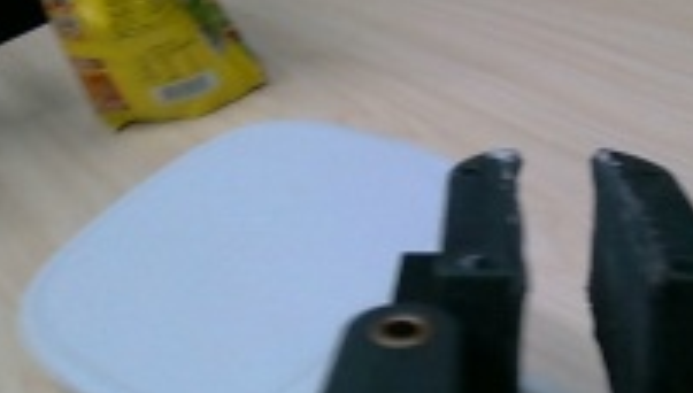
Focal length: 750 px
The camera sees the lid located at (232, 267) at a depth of 0.326 metres.
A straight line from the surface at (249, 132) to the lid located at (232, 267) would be 0.102 metres long.
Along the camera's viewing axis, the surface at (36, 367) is 0.315 metres out.
